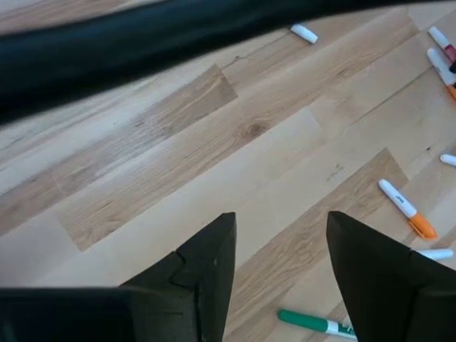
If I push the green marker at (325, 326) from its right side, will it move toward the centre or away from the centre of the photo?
Toward the centre
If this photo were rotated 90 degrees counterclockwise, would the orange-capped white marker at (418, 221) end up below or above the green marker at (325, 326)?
Above
